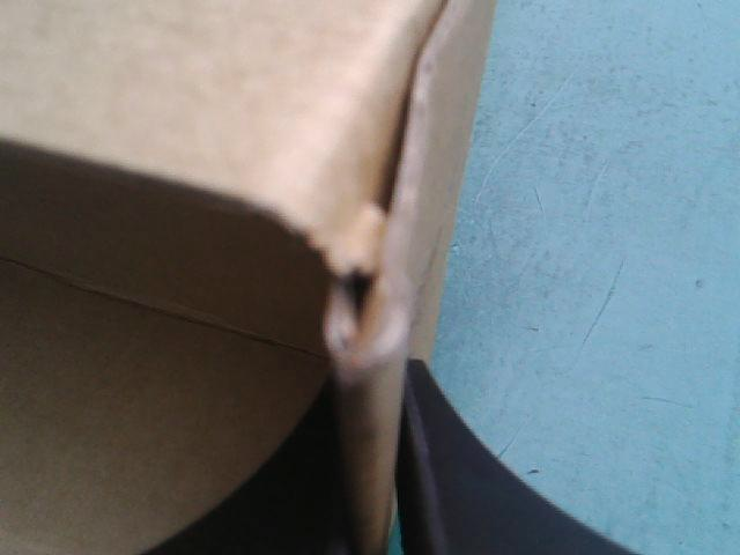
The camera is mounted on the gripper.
As far as I can tell, point <416, 372> is 11.1 centimetres from the camera.
The distance from the camera to point <544, 271> comes out to 25.1 centimetres.
The 3D distance between point <117, 294> and point <338, 430> comes to 18.4 centimetres.
